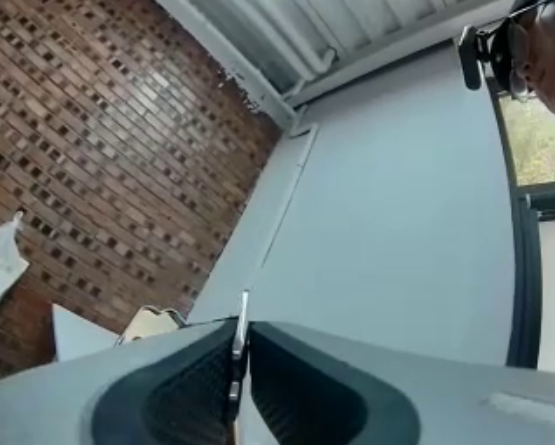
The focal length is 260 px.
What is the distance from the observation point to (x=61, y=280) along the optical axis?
943 millimetres

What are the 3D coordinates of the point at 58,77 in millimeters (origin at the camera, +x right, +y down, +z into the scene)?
(-1045, -688, 891)

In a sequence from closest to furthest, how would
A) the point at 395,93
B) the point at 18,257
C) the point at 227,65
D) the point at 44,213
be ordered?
1. the point at 18,257
2. the point at 44,213
3. the point at 395,93
4. the point at 227,65

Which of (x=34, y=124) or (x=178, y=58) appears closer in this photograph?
(x=34, y=124)

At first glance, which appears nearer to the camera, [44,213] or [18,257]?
[18,257]

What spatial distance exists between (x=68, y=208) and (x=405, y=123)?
63.63 inches

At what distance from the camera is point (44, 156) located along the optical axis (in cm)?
88.2

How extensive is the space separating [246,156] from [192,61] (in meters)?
0.717

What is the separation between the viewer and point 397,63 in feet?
4.854

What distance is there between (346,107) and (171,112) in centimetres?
108.4

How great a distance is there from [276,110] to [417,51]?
1.079 meters

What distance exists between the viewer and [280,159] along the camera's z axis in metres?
1.751

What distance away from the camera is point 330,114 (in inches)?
65.81

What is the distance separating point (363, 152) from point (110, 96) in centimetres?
131.5

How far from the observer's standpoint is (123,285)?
1142 mm

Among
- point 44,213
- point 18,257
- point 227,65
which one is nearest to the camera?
point 18,257

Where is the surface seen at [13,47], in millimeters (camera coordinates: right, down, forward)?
(-1236, -810, 707)

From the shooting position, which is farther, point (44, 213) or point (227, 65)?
point (227, 65)

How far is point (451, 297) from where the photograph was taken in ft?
2.165

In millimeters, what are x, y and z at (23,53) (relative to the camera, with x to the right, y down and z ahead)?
(-1193, -790, 749)

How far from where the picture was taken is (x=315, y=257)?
1.078 metres

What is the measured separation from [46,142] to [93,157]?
235 millimetres

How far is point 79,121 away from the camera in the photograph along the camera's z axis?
983mm
